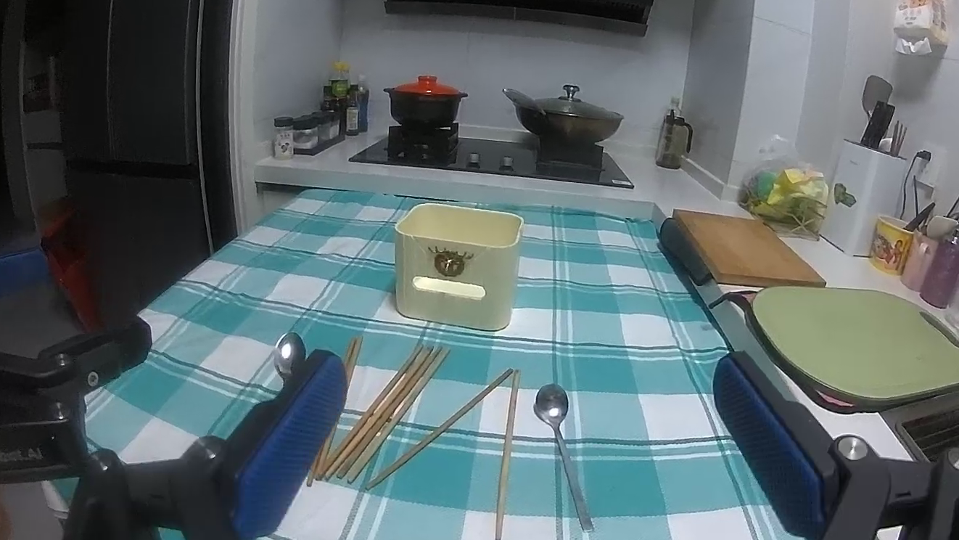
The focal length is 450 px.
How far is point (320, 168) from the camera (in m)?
1.028
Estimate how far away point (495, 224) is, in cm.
65.9
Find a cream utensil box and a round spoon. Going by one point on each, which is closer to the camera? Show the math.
Cream utensil box: pixel (456, 257), depth ≈ 54.5 cm
Round spoon: pixel (549, 401), depth ≈ 43.8 cm
Comparison: 43.8 < 54.5
Closer: round spoon
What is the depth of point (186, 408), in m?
0.338
